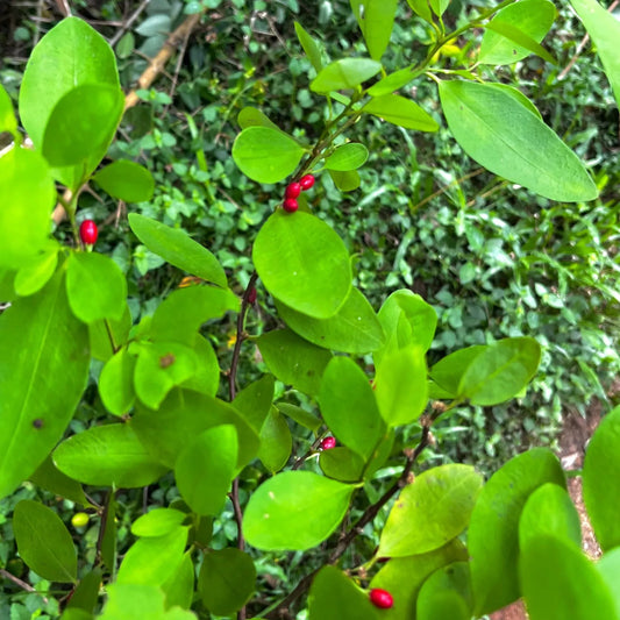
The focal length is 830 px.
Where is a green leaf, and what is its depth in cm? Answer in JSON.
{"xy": [505, 526], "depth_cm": 28.6}
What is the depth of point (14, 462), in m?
0.288
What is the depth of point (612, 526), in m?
0.282
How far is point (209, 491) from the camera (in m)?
0.298
